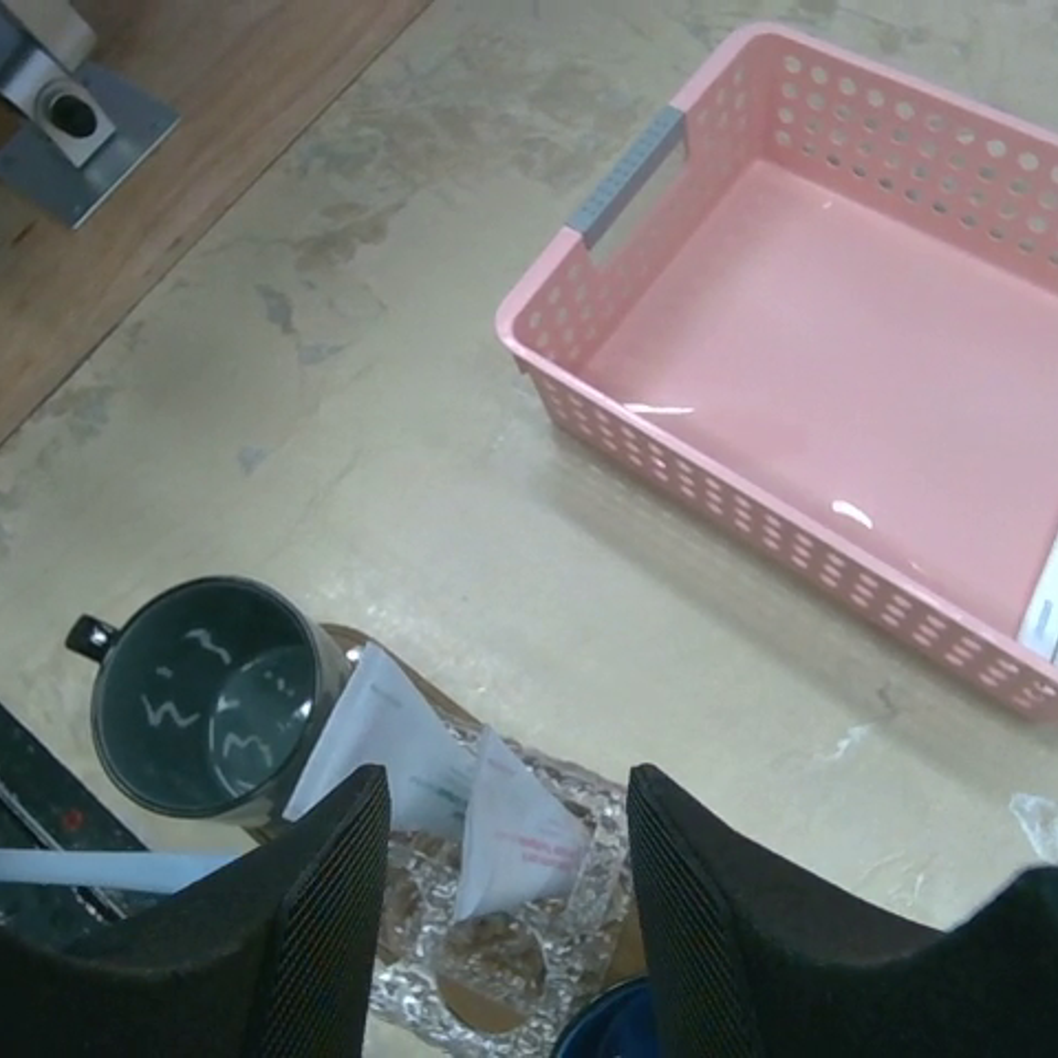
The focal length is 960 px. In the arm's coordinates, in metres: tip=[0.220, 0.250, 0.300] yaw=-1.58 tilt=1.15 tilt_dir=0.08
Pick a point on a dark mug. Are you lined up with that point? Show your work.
Dark mug: pixel (223, 673)
Where the gripper would land, going straight down: (648, 885)
Error right in the picture: about -0.180 m
Error up in the picture: about 0.090 m
Picture right, in the arm's axes = (cos(yaw), sin(yaw)) = (cos(-1.58), sin(-1.58)) = (-0.009, -1.000)
Picture up, in the arm's axes = (-sin(yaw), cos(yaw)) = (1.000, -0.009)
Move = error right * picture right + error up * picture up = -0.180 * (-0.009, -1.000) + 0.090 * (1.000, -0.009) = (0.092, 0.179) m
Goal = tip + move = (0.220, 0.250) + (0.092, 0.179) = (0.312, 0.429) m
Length of the move = sqrt(0.092^2 + 0.179^2) = 0.201 m
Lined up (within 0.02 m)? 0.201 >= 0.02, so no
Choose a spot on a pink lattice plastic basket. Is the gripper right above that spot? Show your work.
Pink lattice plastic basket: pixel (814, 340)
Where the gripper would land, going straight down: (648, 885)
Error right in the picture: about 0.100 m
Error up in the picture: about 0.255 m
Picture right, in the arm's axes = (cos(yaw), sin(yaw)) = (cos(-1.58), sin(-1.58)) = (-0.009, -1.000)
Picture up, in the arm's axes = (-sin(yaw), cos(yaw)) = (1.000, -0.009)
Move = error right * picture right + error up * picture up = 0.100 * (-0.009, -1.000) + 0.255 * (1.000, -0.009) = (0.254, -0.102) m
Goal = tip + move = (0.220, 0.250) + (0.254, -0.102) = (0.474, 0.148) m
Length of the move = sqrt(0.254^2 + (-0.102)^2) = 0.274 m
Lined up (within 0.02 m)? 0.274 >= 0.02, so no
